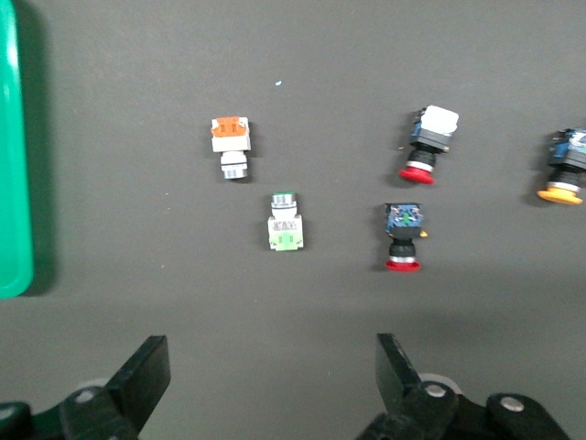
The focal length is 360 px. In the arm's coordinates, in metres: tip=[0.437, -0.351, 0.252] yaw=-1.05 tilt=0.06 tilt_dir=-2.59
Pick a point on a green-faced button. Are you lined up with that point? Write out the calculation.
Green-faced button: pixel (285, 223)
Spot straight below the gripper: (286, 249)
Gap right in the image ~ -0.001 m
Gap up in the image ~ 0.029 m
Image right, in the arm's axes = (cos(yaw), sin(yaw)) = (cos(-1.05), sin(-1.05)) = (0.498, -0.867)
Image up, in the arm's axes = (-sin(yaw), cos(yaw)) = (0.867, 0.498)
Move = gap right * image right + gap up * image up = -0.001 * (0.498, -0.867) + 0.029 * (0.867, 0.498) = (0.025, 0.015) m
New position = tip + move = (0.437, -0.351) + (0.025, 0.015) = (0.462, -0.336) m
Length of the move = sqrt(0.025**2 + 0.015**2) = 0.029 m
Lined up (within 0.02 m)? 0.029 >= 0.02, so no
